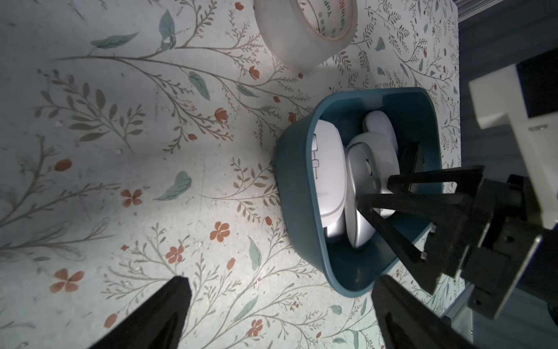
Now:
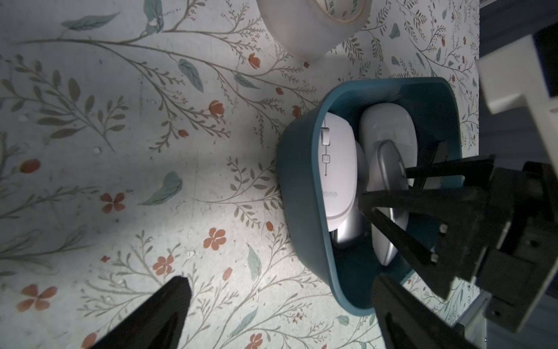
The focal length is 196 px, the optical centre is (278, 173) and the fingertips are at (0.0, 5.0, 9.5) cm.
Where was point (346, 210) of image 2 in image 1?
[337, 208]
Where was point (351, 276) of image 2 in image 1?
[343, 267]
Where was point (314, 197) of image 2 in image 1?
[308, 195]
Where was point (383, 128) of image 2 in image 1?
[368, 133]
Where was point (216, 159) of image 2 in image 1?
[221, 160]
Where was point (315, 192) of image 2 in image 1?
[310, 191]
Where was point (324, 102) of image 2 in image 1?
[316, 110]
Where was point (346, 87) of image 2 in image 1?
[335, 96]
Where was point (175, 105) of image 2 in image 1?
[185, 112]
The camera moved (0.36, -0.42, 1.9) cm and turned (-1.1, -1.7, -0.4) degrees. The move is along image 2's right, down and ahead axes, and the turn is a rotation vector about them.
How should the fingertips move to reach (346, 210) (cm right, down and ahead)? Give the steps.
Same point in image 1: (337, 208)
Lens distortion: small
Corrected for the turn = (337, 208) rotated by (1.1, 1.7, 0.4) degrees = (343, 205)
Parallax in y = 205 - 210 = -5 px, too small to triangulate
Depth: about 15.6 cm
Right of the camera: about 5.4 cm
Down from the camera: about 2.7 cm
From the fingertips = (right, down, depth) - fingertips = (5.4, 2.7, 15.6) - (0.0, 5.0, 9.5) = (5.4, -2.3, 6.1) cm
Between the fingers? no
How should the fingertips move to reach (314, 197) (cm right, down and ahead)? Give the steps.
Same point in image 1: (308, 195)
Lens distortion: small
Corrected for the turn = (308, 195) rotated by (1.1, 1.7, 0.4) degrees = (314, 192)
Parallax in y = 192 - 197 = -5 px, too small to triangulate
Depth: about 12.0 cm
Right of the camera = (x - centre x) * depth / focal length = (314 - 278) * 12.0 / 196 = 2.2 cm
Down from the camera = (y - centre y) * depth / focal length = (197 - 173) * 12.0 / 196 = 1.5 cm
From the fingertips = (right, down, depth) - fingertips = (2.2, 1.5, 12.0) - (0.0, 5.0, 9.5) = (2.2, -3.5, 2.5) cm
Between the fingers? no
